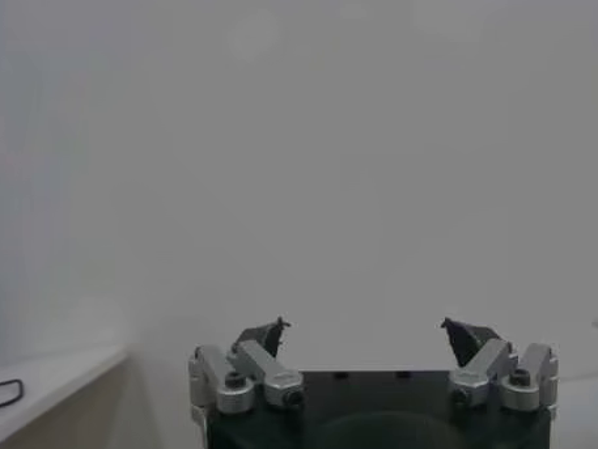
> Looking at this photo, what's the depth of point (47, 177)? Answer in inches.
It's roughly 25.6 inches from the lens.
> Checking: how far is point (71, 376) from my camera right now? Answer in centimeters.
The camera is 59.0 centimeters from point (71, 376).
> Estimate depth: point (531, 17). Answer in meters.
It's roughly 0.549 meters from the lens.
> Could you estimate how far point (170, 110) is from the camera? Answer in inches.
It's 24.4 inches away.
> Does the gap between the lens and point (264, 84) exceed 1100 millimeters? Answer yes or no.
No.
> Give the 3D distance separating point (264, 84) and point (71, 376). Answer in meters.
Somewhere around 0.465 meters.
